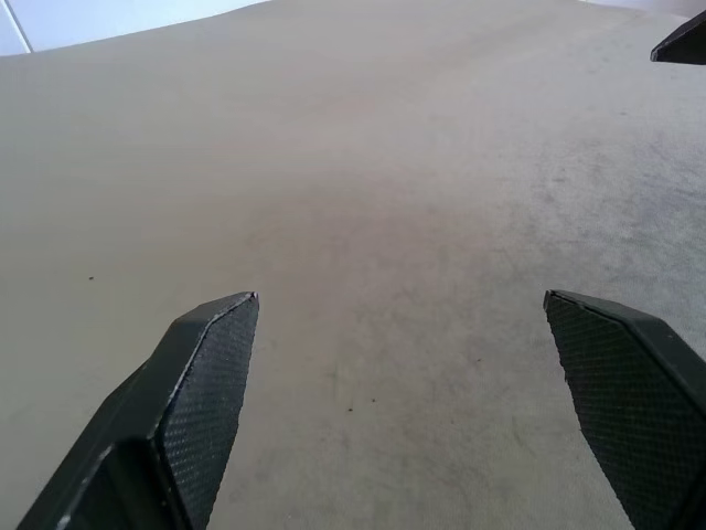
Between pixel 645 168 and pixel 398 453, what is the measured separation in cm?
23.6

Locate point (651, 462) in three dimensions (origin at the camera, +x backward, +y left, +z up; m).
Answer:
(-0.067, -0.047, -0.031)

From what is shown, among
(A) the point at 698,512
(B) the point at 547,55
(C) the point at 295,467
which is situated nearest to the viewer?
(A) the point at 698,512

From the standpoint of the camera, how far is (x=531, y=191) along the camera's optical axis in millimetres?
246

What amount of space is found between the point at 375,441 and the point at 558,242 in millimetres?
137

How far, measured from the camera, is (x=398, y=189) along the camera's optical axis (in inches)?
9.77

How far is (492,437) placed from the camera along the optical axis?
0.464 ft

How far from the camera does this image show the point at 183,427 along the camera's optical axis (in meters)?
0.065

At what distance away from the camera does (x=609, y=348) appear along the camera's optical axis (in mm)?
78

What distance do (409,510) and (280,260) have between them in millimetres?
122

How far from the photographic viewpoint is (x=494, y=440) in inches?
5.55

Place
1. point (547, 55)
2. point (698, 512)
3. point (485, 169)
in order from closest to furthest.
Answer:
point (698, 512)
point (485, 169)
point (547, 55)

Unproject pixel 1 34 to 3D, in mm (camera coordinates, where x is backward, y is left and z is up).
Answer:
(-508, 417, 275)

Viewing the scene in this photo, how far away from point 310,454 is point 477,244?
12.7 centimetres

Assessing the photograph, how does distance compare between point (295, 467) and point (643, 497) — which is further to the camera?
point (295, 467)

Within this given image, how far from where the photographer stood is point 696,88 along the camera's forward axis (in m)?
0.341

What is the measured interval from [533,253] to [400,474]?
12.5cm

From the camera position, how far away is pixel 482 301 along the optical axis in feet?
0.608

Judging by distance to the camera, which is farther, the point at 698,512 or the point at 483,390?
the point at 483,390

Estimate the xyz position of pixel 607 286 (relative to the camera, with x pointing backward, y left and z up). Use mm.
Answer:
(-190, -112, -9)

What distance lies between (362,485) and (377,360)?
0.152 ft

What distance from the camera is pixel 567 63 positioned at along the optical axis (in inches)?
15.36

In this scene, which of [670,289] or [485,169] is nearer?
[670,289]
